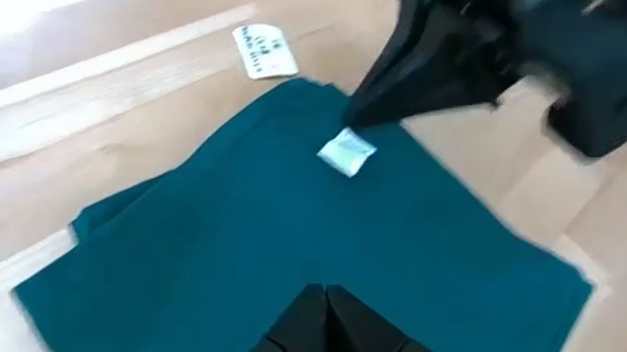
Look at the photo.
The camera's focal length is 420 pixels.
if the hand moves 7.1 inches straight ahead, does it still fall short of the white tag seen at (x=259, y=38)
Yes
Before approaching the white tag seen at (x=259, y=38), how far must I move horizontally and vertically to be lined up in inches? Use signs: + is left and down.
[1.1, -3.2]
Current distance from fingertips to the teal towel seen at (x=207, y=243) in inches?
5.0
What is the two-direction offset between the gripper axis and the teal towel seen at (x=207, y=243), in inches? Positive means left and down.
[2.0, 1.1]
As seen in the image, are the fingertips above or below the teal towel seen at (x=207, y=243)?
Below
